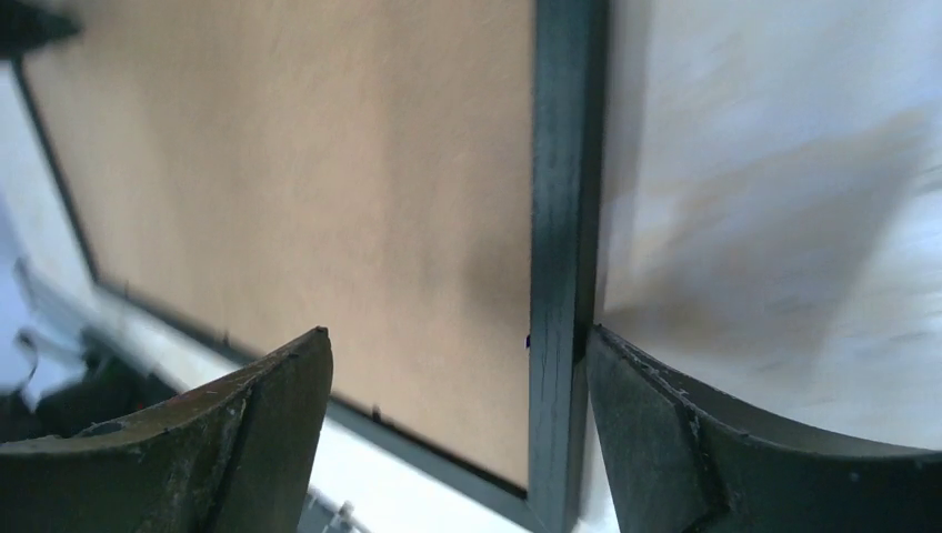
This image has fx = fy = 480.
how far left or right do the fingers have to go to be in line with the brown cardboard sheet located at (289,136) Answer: left 75 mm
